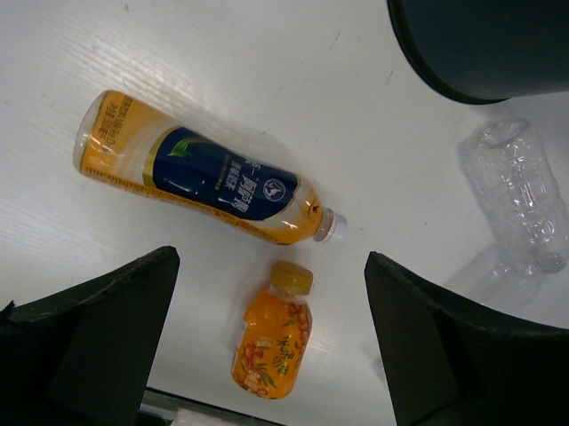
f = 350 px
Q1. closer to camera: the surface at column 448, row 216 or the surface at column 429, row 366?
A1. the surface at column 429, row 366

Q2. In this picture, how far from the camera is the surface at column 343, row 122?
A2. 12.9 inches

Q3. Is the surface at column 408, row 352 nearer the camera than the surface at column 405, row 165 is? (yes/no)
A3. yes

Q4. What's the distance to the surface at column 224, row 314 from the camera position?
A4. 13.5 inches

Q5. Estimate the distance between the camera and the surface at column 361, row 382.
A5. 16.2 inches

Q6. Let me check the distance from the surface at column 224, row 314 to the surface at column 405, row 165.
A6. 9.3 inches

